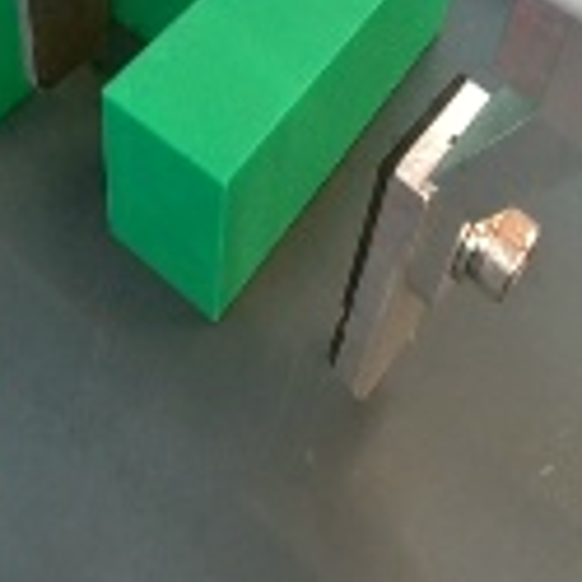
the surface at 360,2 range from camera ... 16.0 cm
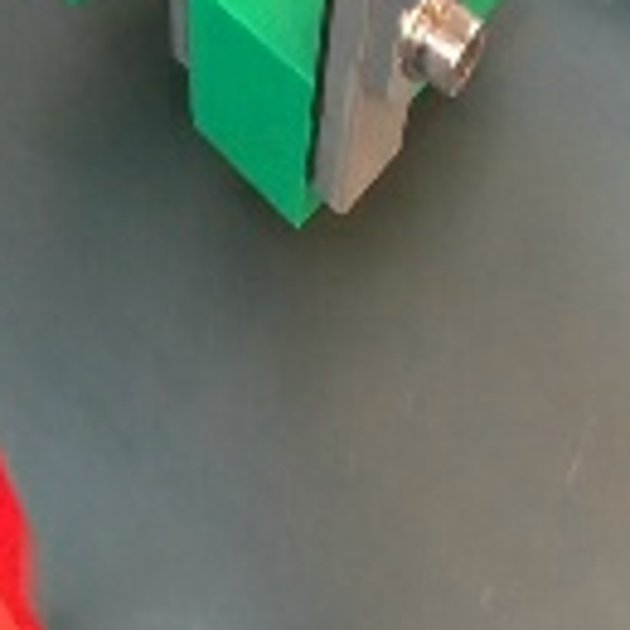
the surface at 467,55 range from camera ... 11.7 cm
